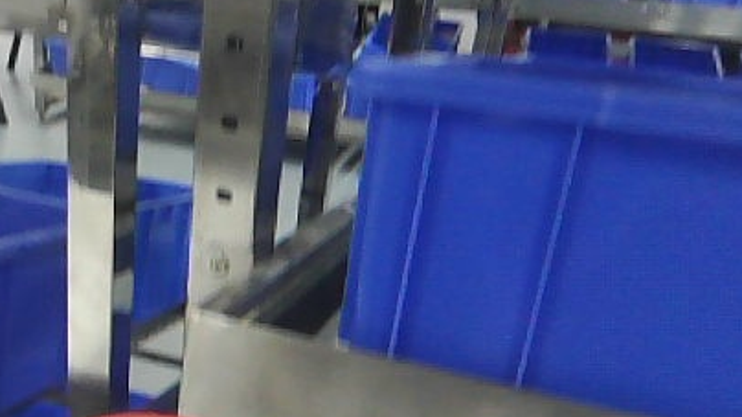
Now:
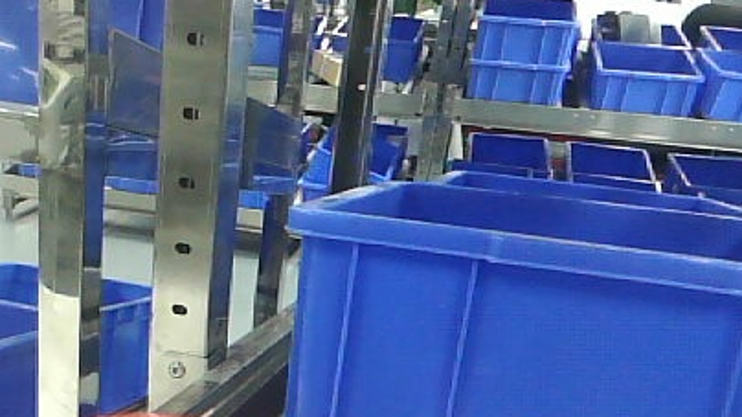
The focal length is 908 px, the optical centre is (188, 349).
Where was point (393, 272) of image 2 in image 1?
[479, 143]
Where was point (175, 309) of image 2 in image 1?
[219, 195]
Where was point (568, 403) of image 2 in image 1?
[680, 296]
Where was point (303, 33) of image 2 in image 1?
out of view
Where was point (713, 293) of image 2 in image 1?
out of view
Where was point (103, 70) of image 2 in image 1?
out of view
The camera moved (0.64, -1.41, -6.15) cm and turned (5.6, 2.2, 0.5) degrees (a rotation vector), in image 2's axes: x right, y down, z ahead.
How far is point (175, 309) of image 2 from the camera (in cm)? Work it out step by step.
Same point in image 1: (219, 195)
Lens distortion: small
Corrected for the turn = (219, 195) rotated by (-5.6, -2.2, -0.5) degrees = (183, 285)
Shift in y = 285 - 309 = -24 px
Pixels from centre = 285 - 349 = -64 px
Depth = (focal length * move down - pixels from centre * move ahead) / shift = (908 * (-1.41) - (-64) * (-6.15)) / (-24) = (-1280.28 - 393.6) / (-24) = -1673.88 / (-24) = 69.7 cm
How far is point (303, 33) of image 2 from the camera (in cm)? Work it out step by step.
Same point in image 1: out of view, so can't triangulate
Depth by eye: about 120.6 cm
